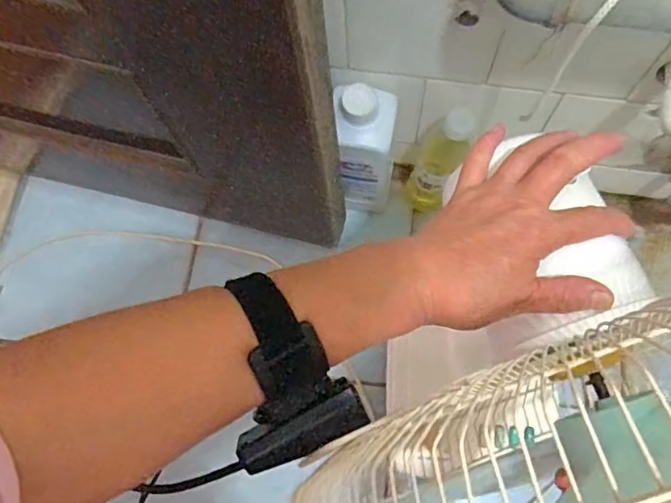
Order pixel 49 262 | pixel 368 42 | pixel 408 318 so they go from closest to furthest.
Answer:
pixel 408 318, pixel 368 42, pixel 49 262

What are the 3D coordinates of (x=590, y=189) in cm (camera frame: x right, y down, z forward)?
(17.4, -4.2, 36.2)

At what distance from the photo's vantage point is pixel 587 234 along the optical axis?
0.32 m

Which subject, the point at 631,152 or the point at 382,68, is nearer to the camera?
the point at 382,68

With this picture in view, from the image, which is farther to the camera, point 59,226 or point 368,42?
point 59,226

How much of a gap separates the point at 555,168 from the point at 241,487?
537 millimetres

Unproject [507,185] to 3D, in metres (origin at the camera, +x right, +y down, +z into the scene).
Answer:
(0.107, -0.041, 0.332)

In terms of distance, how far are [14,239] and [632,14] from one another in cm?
76.4

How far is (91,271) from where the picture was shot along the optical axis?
76.3 cm

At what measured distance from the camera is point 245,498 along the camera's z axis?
0.66 meters

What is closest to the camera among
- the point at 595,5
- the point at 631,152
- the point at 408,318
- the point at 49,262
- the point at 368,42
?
the point at 408,318

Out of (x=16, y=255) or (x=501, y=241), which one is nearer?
(x=501, y=241)

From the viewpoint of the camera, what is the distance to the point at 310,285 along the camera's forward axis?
281mm

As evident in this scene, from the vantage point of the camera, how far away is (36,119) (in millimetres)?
796

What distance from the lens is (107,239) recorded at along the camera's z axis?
77.2 cm

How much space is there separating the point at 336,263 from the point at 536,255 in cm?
11.6

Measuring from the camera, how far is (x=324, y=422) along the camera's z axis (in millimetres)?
293

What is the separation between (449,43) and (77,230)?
21.47 inches

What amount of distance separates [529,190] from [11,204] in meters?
0.74

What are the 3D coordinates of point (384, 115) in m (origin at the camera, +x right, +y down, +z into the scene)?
(0.054, -0.148, 0.595)

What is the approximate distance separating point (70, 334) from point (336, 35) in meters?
0.41

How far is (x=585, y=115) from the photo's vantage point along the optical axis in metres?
0.60

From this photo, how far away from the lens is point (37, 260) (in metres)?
0.77
